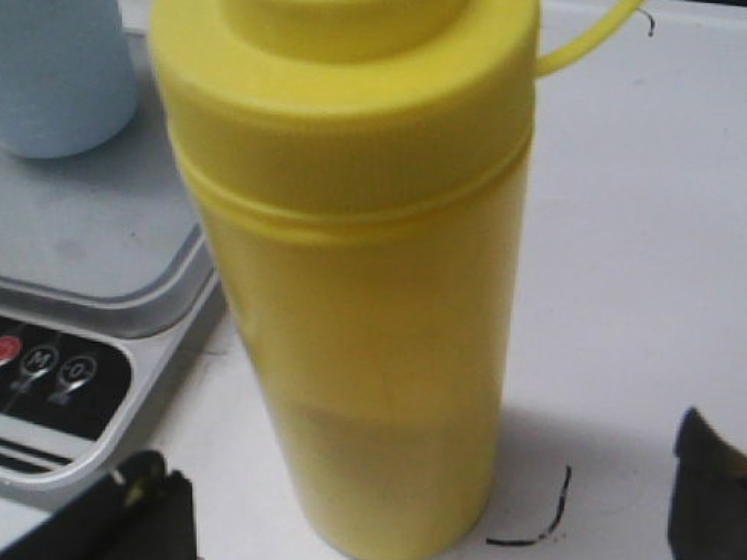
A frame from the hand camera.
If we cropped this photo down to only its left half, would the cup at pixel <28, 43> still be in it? yes
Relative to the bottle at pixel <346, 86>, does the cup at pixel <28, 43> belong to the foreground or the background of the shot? the background
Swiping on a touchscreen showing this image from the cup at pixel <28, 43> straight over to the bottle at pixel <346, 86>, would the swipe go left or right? right
